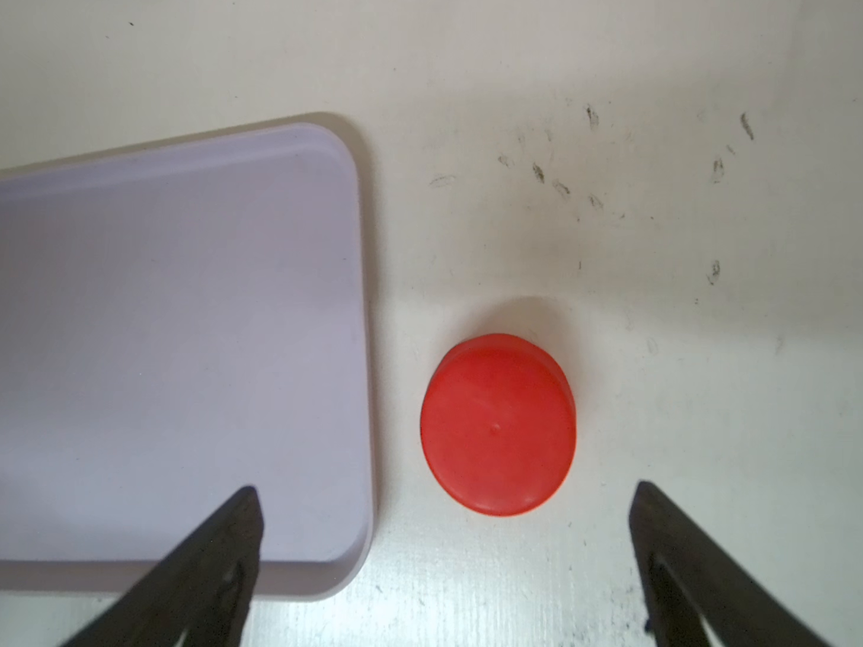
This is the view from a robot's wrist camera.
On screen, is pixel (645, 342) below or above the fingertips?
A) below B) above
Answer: B
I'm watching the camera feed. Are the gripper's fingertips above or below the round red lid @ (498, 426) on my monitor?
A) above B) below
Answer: B
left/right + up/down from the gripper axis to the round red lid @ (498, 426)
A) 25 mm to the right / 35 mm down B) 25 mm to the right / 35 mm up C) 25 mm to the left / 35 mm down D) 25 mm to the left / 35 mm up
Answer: A
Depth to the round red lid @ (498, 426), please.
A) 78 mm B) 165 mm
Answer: B
